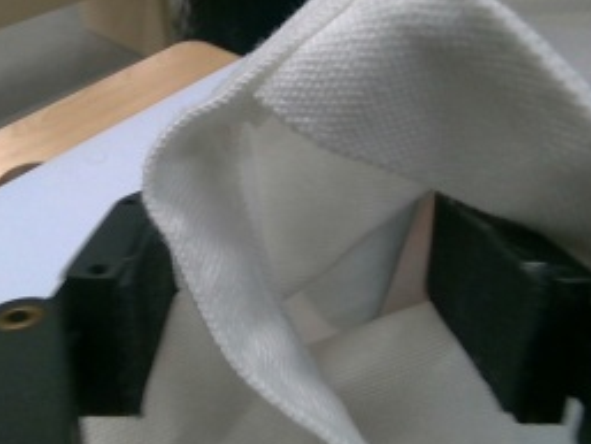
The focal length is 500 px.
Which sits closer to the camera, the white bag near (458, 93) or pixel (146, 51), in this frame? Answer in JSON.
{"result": "white bag near (458, 93)"}

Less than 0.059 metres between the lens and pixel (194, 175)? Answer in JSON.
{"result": false}

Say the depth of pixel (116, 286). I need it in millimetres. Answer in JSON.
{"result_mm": 73}

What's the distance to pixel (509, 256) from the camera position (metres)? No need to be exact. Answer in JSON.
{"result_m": 0.08}

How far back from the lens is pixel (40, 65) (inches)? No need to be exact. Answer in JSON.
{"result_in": 74}

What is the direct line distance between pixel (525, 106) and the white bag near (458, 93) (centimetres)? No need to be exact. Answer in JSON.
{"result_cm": 1}

